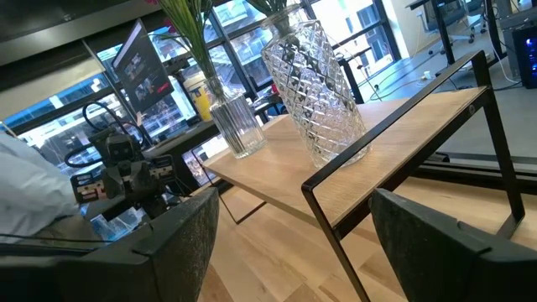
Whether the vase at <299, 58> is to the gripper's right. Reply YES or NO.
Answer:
YES.
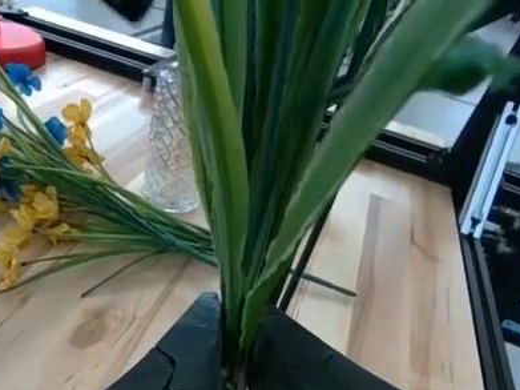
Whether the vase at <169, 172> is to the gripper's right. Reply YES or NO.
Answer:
NO.
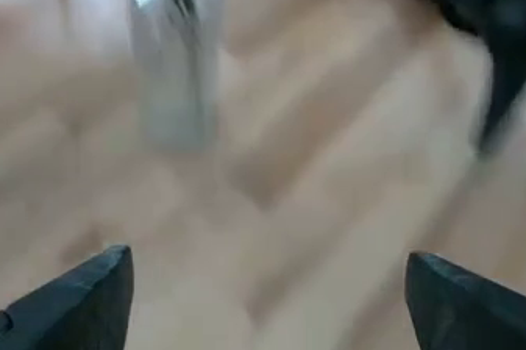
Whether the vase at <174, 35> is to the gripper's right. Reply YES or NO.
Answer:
NO.
